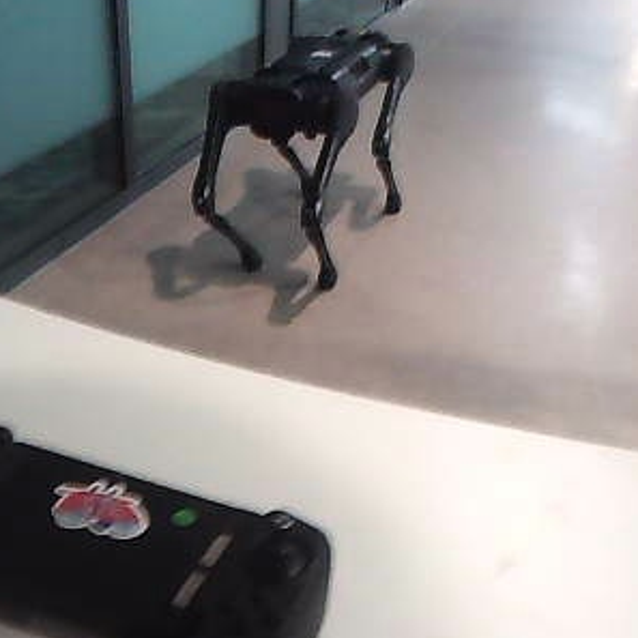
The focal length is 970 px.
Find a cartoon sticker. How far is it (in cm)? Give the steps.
Position in the image: (99, 508)
Endpoints: (59, 500), (146, 516)
Size in the image = √((146 − 59)² + (516 − 500)²) = 88 px
Real size ≈ 4.2 cm
Depth = focal length × real size ÷ size in the image = 970 × 4.2 ÷ 88 = 46.3 cm
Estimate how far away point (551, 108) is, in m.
3.47
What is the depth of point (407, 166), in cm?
293.0
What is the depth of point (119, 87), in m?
2.45
